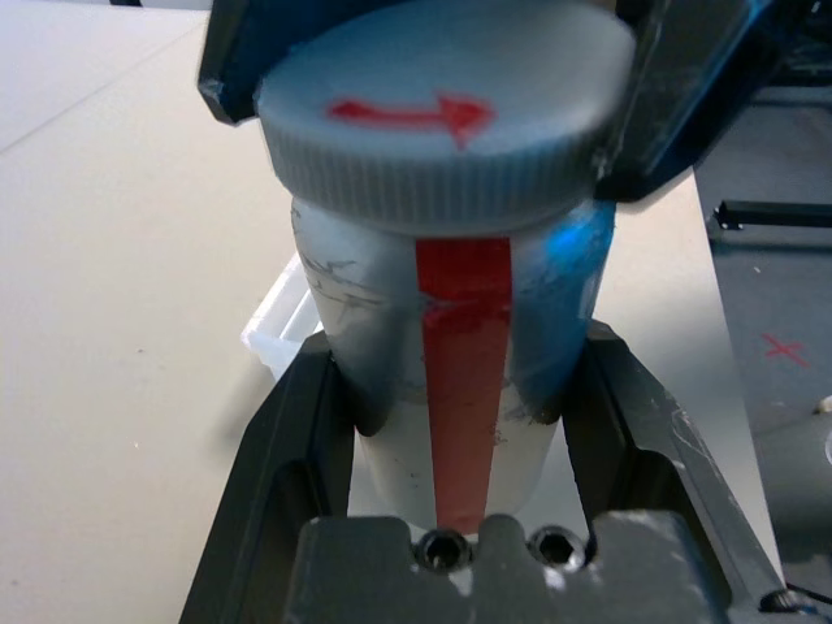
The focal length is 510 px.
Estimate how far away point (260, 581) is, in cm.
6.6
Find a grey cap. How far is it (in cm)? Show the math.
Location: (446, 117)
Edges: (261, 117), (610, 117)
Size in the image = 610 − 261 = 349 px
Actual size ≈ 4.3 cm
Distance = focal length × actual size / size in the image = 510 × 4.3 / 349 = 6.3 cm
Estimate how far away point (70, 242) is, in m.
0.34
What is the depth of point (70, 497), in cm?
22.3
